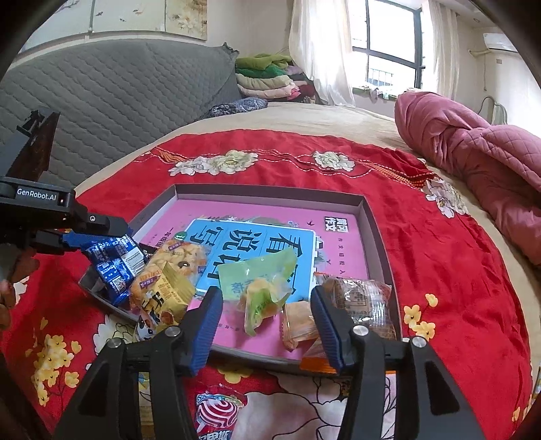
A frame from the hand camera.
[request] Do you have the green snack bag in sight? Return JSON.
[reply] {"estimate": true}
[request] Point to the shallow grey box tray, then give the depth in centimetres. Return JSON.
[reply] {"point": [375, 233], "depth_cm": 21.1}
